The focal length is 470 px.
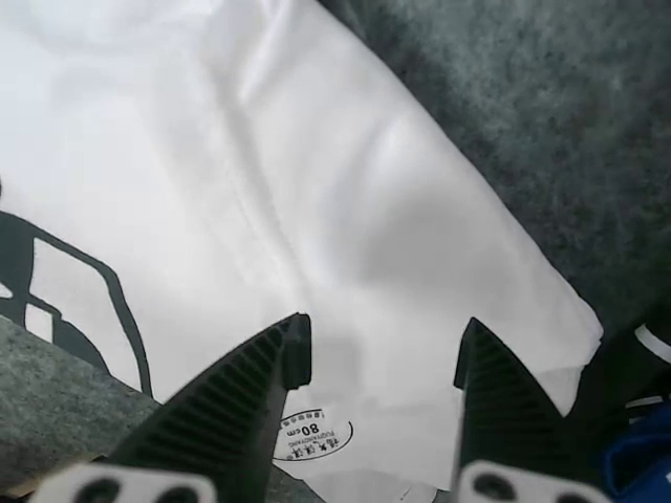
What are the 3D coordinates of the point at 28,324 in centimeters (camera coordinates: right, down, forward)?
(-11.4, 2.6, 17.1)

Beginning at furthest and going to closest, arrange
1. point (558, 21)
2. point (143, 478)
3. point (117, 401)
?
1. point (117, 401)
2. point (558, 21)
3. point (143, 478)

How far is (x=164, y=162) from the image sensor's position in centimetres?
14.1

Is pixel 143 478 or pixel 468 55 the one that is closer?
pixel 143 478

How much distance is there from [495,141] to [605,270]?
60mm

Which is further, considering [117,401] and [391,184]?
[117,401]

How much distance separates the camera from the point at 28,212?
15.2 centimetres

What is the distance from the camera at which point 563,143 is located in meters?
0.139

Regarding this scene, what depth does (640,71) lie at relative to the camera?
0.130 metres

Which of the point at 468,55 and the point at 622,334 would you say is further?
the point at 622,334

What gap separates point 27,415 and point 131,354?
0.200ft

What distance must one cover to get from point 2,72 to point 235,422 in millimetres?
121

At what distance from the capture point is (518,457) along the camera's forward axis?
8.1cm

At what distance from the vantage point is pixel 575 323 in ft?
0.468

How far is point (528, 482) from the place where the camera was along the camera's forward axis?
0.247 feet

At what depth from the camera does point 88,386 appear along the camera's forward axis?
7.24 inches

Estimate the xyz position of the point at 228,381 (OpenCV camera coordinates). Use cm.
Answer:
(-2.5, 2.8, 10.1)

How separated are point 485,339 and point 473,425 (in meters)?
0.031

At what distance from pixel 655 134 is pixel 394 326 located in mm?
94

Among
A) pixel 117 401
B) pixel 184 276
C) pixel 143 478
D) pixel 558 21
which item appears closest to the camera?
pixel 143 478

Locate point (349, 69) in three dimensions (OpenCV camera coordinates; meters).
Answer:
(0.001, -0.049, 0.126)

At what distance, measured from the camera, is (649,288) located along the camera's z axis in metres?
0.159

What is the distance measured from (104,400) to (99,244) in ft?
0.231
